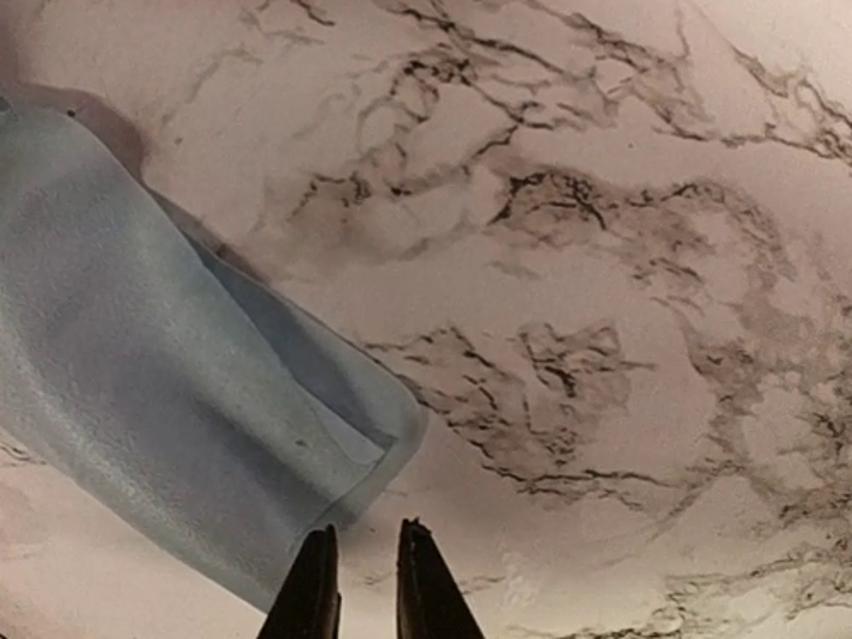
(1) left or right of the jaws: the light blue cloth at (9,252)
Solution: left
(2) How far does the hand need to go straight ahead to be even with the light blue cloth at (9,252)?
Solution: 3.6 centimeters
